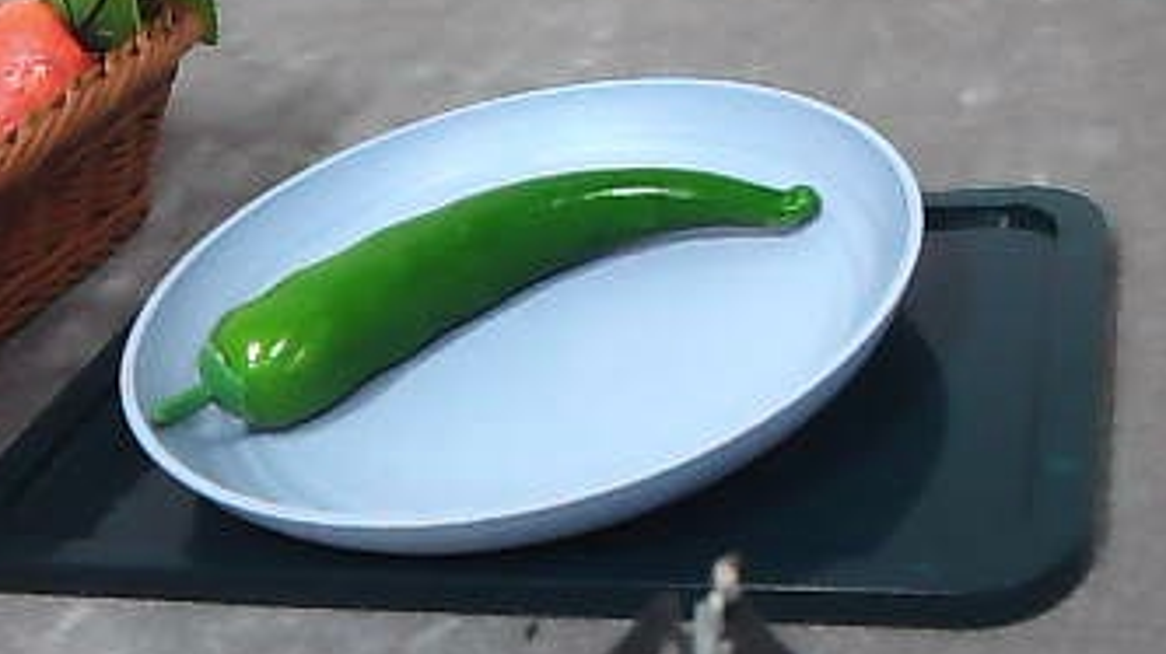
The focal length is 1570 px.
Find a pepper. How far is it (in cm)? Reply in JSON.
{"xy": [369, 306], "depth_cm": 39.1}
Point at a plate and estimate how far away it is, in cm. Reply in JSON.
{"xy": [656, 365], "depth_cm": 38.7}
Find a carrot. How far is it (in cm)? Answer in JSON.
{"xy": [33, 43], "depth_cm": 47.4}
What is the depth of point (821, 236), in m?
0.41
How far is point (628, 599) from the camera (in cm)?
31.9
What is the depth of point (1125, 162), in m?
0.44
